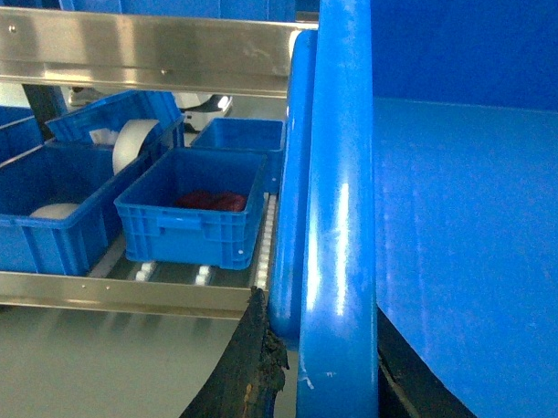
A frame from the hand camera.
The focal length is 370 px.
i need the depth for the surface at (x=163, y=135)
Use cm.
The camera is 135.3 cm from the surface at (x=163, y=135).
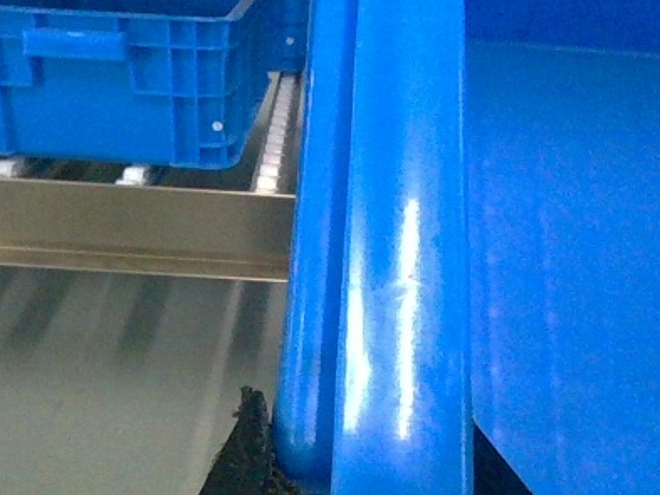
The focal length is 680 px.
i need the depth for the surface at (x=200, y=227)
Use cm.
The camera is 70.4 cm from the surface at (x=200, y=227).
